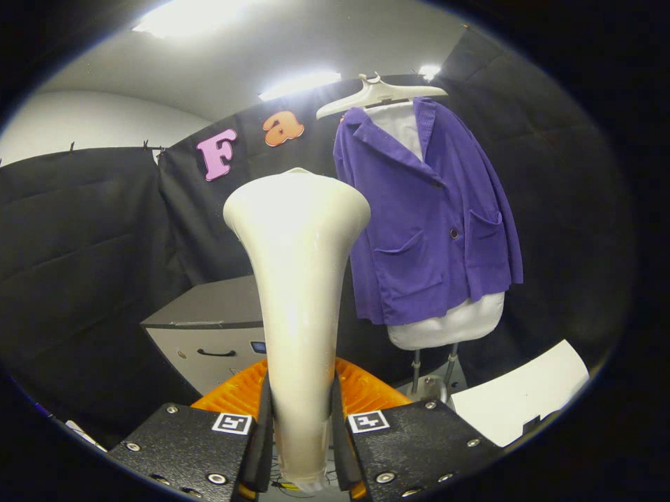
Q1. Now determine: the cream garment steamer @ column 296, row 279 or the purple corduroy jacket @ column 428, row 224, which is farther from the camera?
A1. The purple corduroy jacket

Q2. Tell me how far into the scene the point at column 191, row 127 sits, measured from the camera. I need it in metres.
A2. 1.982 m

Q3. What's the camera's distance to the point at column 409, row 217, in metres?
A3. 0.478 m

